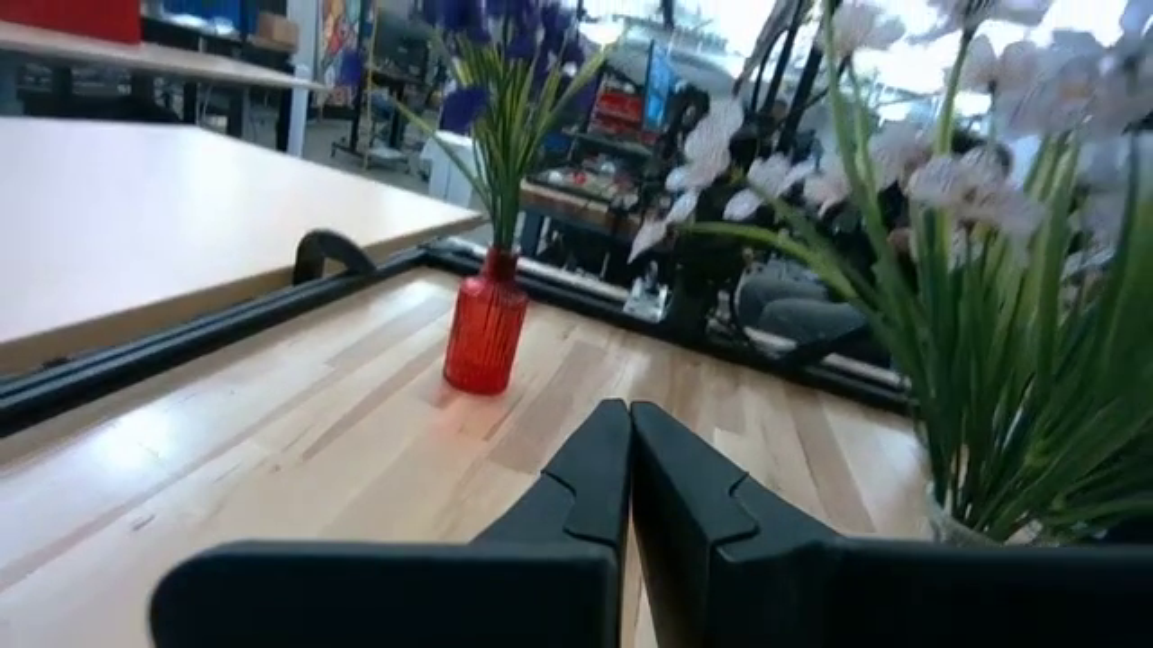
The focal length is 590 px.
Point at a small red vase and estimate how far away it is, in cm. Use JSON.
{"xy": [490, 297], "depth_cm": 48.8}
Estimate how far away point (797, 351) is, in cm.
75.5
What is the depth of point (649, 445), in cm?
8.6
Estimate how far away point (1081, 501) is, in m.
0.191
